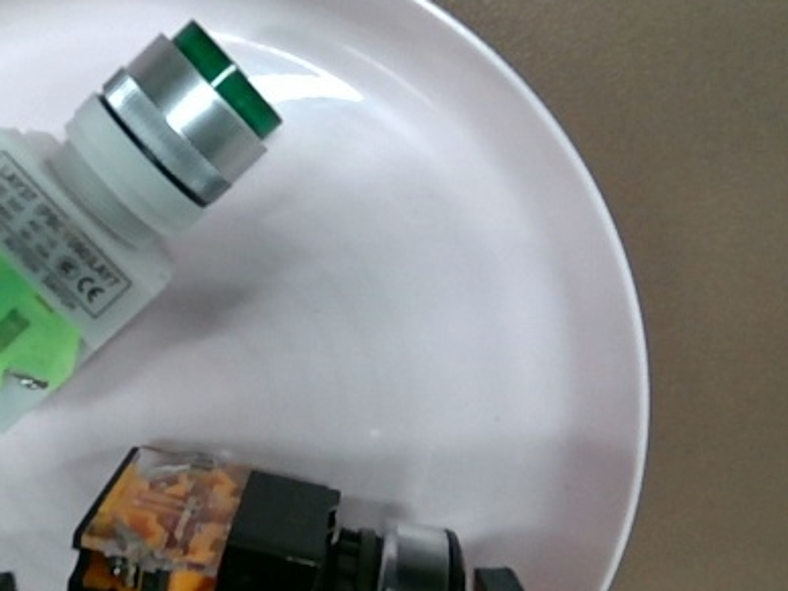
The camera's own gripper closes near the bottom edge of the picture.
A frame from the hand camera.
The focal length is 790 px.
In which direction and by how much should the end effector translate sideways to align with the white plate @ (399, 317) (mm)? 31 mm to the right
